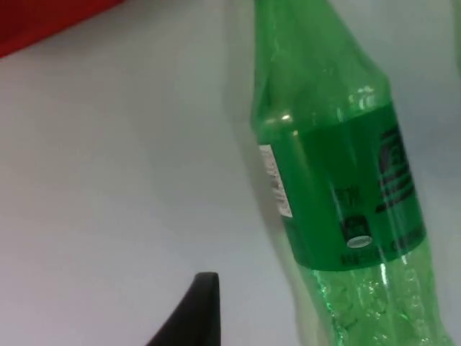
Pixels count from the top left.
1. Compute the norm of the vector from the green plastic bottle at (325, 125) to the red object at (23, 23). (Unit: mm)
142mm.
